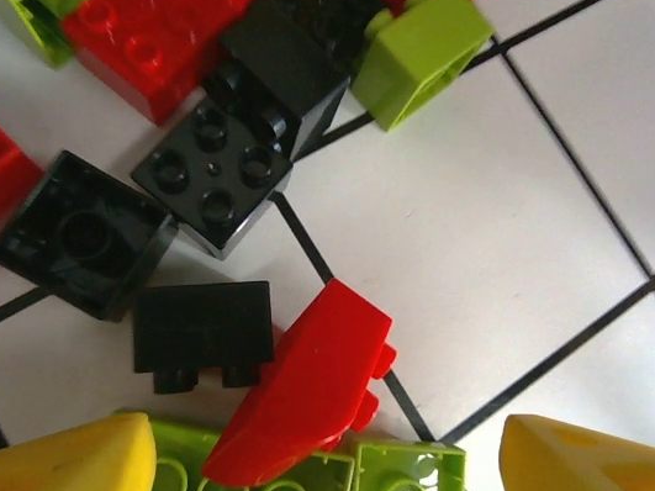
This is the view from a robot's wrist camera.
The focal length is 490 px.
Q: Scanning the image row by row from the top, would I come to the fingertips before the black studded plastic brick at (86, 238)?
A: No.
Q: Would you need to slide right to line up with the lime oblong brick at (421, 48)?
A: Yes.
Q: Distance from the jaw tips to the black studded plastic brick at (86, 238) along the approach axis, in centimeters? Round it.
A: In the gripper's forward direction, the gap from the tips to the black studded plastic brick at (86, 238) measures 4 centimeters.
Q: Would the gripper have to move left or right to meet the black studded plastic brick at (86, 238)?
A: With the gripper as reference, the black studded plastic brick at (86, 238) sits to the left.
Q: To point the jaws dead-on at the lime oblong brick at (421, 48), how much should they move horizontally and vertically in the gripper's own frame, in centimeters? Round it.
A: The alignment correction needed for the lime oblong brick at (421, 48) in the gripper frame is 3 centimeters to the right and 7 centimeters up.
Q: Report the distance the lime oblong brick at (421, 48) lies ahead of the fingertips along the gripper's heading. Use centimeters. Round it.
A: Along where the gripper points, the separation between its tips and the lime oblong brick at (421, 48) is 8 centimeters.
